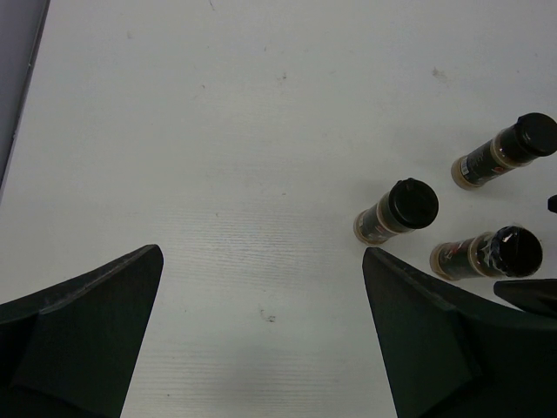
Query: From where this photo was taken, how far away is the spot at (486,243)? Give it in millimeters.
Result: Approx. 268 millimeters
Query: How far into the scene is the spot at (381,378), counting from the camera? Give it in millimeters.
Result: Approx. 326 millimeters
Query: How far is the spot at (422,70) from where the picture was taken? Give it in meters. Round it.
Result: Approx. 0.41 meters
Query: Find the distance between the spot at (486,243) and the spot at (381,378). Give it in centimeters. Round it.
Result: Approx. 16 centimeters
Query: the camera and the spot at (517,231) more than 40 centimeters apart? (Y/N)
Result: N
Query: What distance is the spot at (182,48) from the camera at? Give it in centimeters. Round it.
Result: Approx. 40 centimeters
